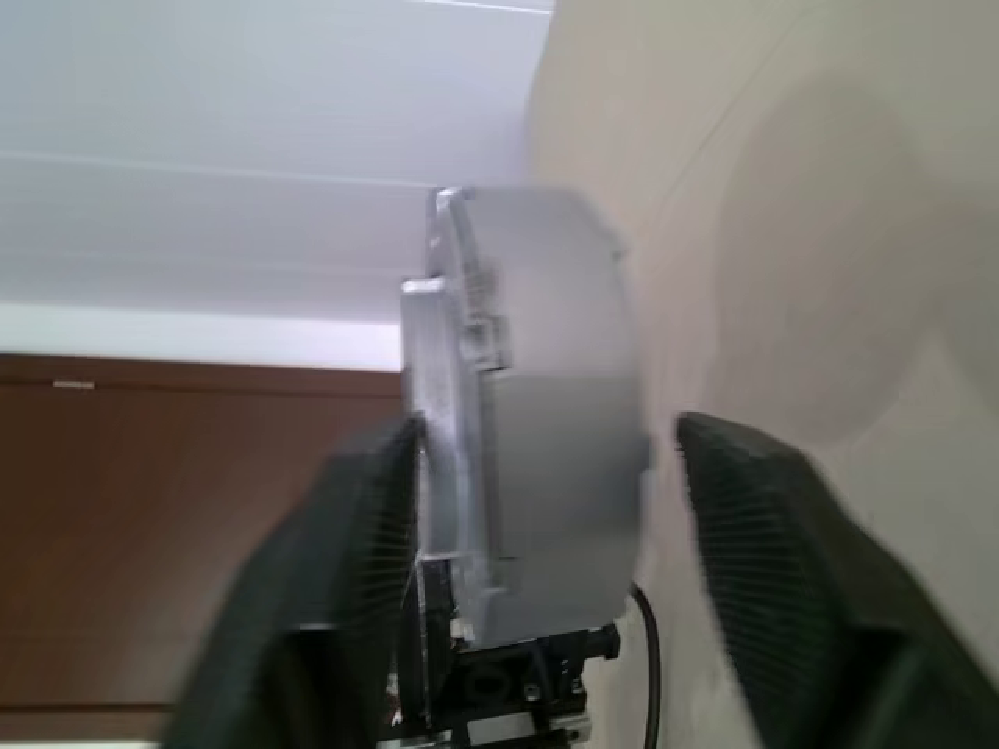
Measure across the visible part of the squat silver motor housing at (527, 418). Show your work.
True span ≈ 7.9 cm
Edge pixels: (509, 189), (544, 635)
Span in the image = √((544 − 509)² + (635 − 189)²) = 447 px
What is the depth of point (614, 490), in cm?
9.6
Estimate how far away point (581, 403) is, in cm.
9.3
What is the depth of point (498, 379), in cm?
9.0
